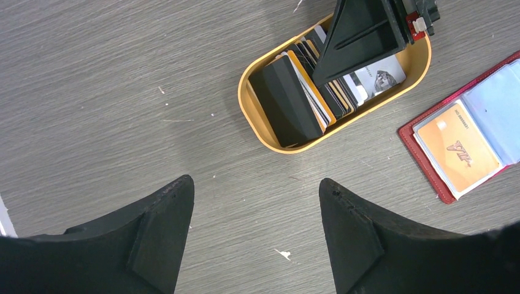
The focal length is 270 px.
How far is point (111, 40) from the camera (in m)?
0.310
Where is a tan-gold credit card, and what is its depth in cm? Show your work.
Pixel: (455, 144)
Endpoints: (436, 116), (480, 182)
Apparent span = √((480 − 436)² + (182 − 116)²) = 79 px
Real span ≈ 9.0 cm
Distance from the camera = focal length × real span / apparent span = 270 × 9.0 / 79 = 30.8 cm
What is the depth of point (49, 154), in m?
0.326
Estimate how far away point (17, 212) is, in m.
0.336
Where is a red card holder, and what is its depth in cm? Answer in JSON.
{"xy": [405, 131], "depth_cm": 29.6}
